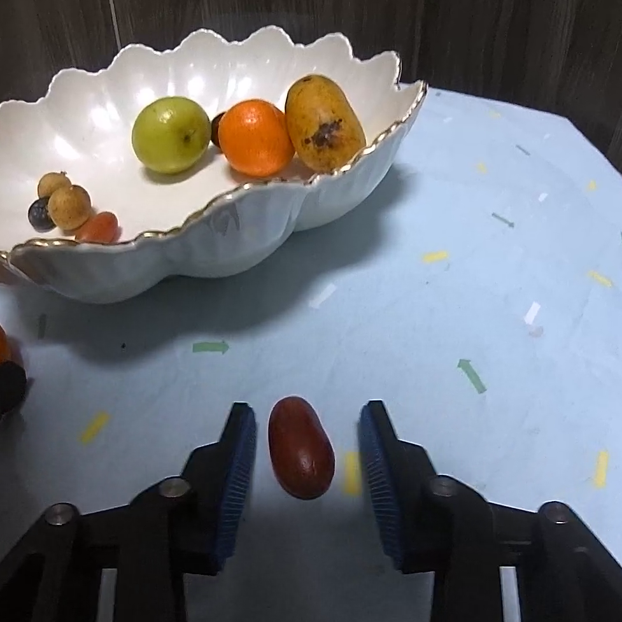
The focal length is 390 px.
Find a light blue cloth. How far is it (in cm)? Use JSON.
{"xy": [523, 380], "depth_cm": 13.7}
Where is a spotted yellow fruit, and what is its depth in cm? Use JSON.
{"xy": [322, 121], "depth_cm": 17.3}
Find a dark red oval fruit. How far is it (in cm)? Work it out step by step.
Pixel: (300, 448)
Opposite edges: (271, 458), (329, 438)
Span in the image = √((329 - 271)² + (458 - 438)²) = 61 px
Actual span ≈ 1.9 cm
Depth = focal length · actual span / span in the image = 390 · 1.9 / 61 = 12.1 cm
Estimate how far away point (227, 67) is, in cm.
27.1
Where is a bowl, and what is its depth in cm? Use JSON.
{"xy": [173, 266], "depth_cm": 12.4}
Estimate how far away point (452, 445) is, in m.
0.12
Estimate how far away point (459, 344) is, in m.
0.15
